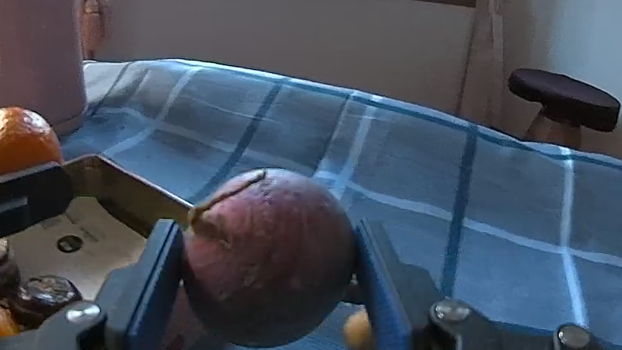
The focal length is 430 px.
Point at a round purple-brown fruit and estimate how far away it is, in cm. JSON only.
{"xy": [271, 242], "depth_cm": 9.6}
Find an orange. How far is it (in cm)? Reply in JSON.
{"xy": [6, 141], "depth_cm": 12.7}
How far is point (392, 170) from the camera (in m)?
0.365
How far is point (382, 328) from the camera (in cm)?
8.3
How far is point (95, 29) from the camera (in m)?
1.010
